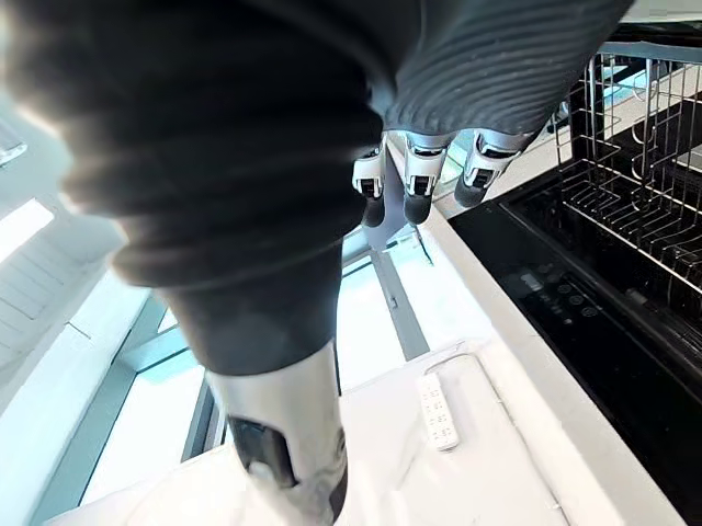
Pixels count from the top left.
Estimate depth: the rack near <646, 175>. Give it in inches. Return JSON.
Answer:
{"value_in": 22.6}
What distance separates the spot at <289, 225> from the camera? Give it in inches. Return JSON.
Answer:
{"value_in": 2.2}
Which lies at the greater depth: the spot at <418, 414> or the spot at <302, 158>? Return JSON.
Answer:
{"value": "spot at <418, 414>"}
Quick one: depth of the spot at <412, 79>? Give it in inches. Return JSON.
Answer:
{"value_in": 2.9}
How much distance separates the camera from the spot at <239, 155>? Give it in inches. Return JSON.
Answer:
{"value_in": 1.9}
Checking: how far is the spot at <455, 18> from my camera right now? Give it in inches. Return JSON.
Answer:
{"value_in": 2.4}
